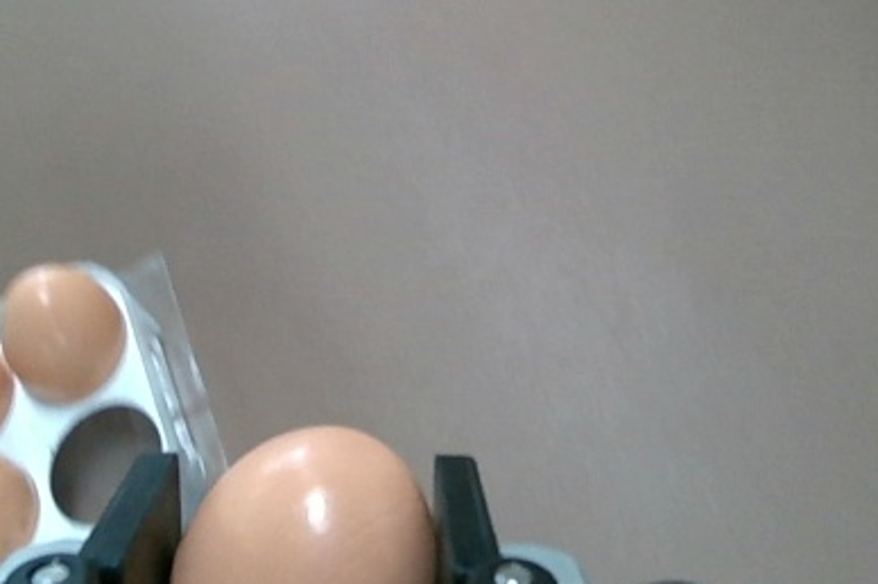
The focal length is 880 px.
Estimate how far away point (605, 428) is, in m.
0.300
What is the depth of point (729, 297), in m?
0.313
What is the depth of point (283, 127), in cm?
38.5
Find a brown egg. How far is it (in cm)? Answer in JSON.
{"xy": [62, 327], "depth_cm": 29.1}
